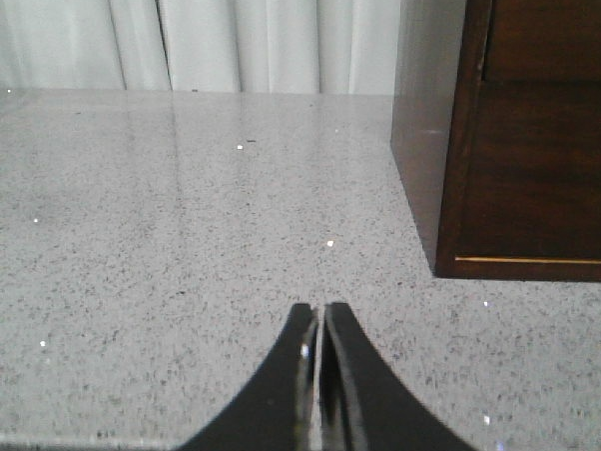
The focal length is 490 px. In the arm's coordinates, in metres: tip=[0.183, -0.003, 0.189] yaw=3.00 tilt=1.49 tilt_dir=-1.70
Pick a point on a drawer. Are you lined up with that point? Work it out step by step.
Drawer: at (560, 28)
Where the gripper would land if lowered straight down: below the picture
Offset right in the picture ≈ 0.118 m
Offset up in the picture ≈ 0.157 m
Picture right, in the arm's axes = (cos(yaw), sin(yaw)) = (cos(3.00), sin(3.00)) = (-0.990, 0.141)
Picture up, in the arm's axes = (-sin(yaw), cos(yaw)) = (-0.141, -0.990)
Move = offset right × picture right + offset up × picture up = 0.118 × (-0.990, 0.141) + 0.157 × (-0.141, -0.990) = (-0.139, -0.139) m
Goal = tip + move = (0.183, -0.003) + (-0.139, -0.139) = (0.044, -0.142) m
Distance to move = √((-0.139)² + (-0.139)²) = 0.197 m
Lined up (within 0.02 m)? 0.197 ≥ 0.02, so no
